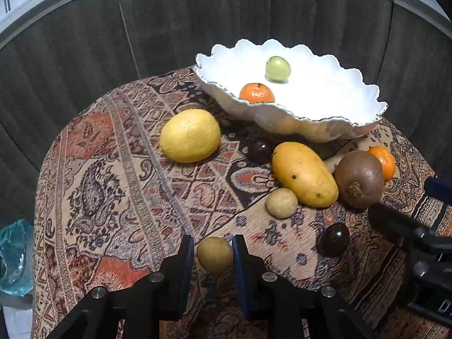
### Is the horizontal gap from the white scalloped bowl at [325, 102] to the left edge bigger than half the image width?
yes

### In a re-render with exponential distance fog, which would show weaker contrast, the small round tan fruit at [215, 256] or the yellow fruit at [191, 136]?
the yellow fruit

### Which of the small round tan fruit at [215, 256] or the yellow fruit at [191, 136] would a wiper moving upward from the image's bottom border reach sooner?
the small round tan fruit

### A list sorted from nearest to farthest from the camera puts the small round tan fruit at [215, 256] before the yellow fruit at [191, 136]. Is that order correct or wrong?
correct

